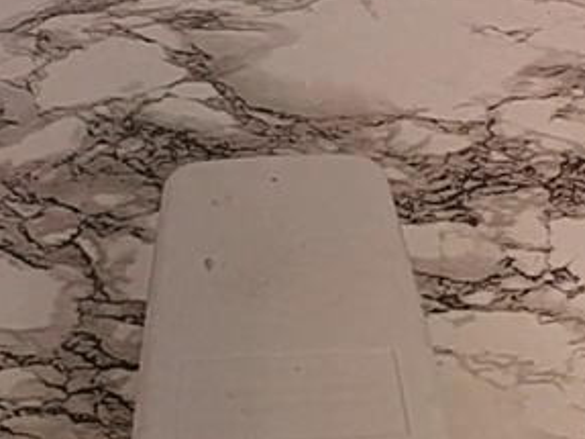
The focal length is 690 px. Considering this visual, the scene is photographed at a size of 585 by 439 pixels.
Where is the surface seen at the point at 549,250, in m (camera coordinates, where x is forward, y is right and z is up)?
(0.218, 0.085, -0.009)

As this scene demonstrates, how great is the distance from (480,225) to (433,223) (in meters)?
0.016

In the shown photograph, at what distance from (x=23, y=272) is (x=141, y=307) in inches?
1.63

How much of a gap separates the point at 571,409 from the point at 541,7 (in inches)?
8.01

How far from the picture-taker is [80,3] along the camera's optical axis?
0.291m

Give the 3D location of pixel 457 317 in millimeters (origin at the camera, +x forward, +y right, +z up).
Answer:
(201, 50, -29)

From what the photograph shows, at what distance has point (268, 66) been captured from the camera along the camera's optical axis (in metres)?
0.266

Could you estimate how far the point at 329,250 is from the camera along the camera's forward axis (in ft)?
0.457

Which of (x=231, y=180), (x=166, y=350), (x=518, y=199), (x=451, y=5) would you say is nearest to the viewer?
(x=166, y=350)

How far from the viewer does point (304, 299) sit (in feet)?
0.421

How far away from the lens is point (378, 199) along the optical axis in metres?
0.153

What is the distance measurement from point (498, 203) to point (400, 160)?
3.7 centimetres

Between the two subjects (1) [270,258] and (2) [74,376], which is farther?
(2) [74,376]

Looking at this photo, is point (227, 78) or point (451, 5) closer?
point (227, 78)

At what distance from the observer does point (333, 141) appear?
242mm

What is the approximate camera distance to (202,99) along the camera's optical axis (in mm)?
253

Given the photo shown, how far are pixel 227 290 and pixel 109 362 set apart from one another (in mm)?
74

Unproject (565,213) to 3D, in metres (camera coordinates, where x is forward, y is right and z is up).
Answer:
(0.228, 0.095, 0.003)

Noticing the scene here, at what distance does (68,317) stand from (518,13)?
9.36 inches

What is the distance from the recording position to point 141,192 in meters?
0.225

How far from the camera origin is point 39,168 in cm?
23.0

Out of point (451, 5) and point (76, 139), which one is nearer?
point (76, 139)

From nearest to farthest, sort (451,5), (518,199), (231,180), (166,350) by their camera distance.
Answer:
(166,350) < (231,180) < (518,199) < (451,5)
